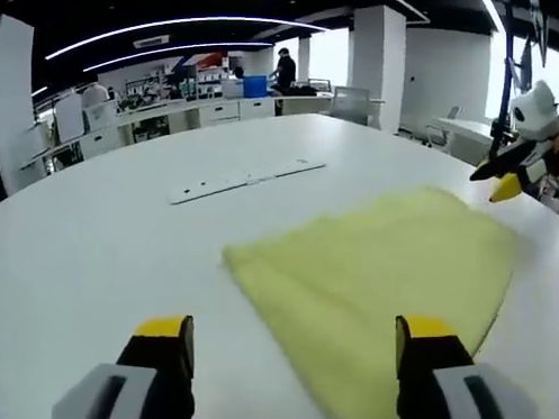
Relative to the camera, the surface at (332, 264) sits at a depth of 8.6 inches.
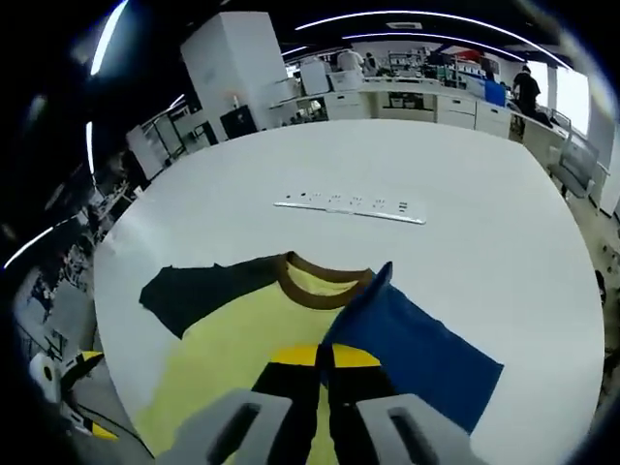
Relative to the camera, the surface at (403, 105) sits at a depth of 133.4 inches.
